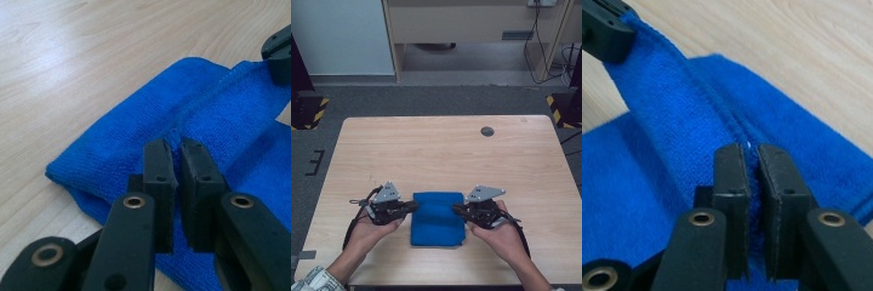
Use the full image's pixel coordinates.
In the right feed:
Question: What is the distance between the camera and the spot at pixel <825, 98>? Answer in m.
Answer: I'd say 0.222 metres.

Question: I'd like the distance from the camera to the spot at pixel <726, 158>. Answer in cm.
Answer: It's 9.5 centimetres away.

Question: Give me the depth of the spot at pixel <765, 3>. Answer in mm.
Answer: It's roughly 305 millimetres from the lens.

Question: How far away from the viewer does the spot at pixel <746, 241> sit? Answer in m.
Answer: Depth: 0.079 metres.

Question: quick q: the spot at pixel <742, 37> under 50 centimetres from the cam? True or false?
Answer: True.

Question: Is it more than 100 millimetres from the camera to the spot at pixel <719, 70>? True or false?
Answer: True.

